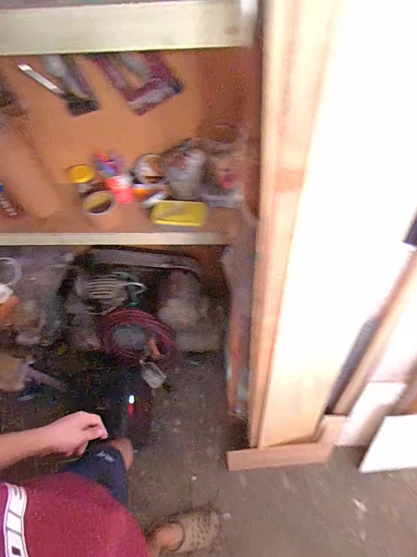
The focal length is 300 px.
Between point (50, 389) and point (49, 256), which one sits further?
point (50, 389)

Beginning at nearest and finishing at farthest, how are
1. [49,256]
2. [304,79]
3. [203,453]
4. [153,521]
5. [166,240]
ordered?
1. [304,79]
2. [166,240]
3. [49,256]
4. [153,521]
5. [203,453]

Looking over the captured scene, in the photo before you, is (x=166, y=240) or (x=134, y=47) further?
(x=166, y=240)

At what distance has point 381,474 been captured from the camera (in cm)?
119.7

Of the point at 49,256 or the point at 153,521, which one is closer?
the point at 49,256

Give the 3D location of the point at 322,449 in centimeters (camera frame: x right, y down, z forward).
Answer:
(44.2, 66.1, 116.0)

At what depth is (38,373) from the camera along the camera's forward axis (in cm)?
117.9

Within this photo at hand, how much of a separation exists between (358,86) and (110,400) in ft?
4.152

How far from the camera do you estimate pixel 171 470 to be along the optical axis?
1.234 meters

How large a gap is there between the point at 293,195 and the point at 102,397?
113.7cm

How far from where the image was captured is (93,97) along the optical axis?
0.716 meters

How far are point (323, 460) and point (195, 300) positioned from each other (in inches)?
32.43

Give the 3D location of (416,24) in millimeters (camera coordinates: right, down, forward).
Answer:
(261, -318, 377)

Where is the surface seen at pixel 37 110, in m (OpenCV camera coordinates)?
(-0.462, -0.453, 0.813)

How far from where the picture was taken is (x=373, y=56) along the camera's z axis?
1.286 feet

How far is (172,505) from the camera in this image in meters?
1.150

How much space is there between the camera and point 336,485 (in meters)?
1.192

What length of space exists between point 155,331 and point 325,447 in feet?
2.618

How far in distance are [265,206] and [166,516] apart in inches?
48.14

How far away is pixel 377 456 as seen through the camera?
1.182 m

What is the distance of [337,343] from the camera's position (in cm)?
81.8

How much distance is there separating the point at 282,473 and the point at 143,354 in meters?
0.744

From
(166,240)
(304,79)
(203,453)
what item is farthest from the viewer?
(203,453)
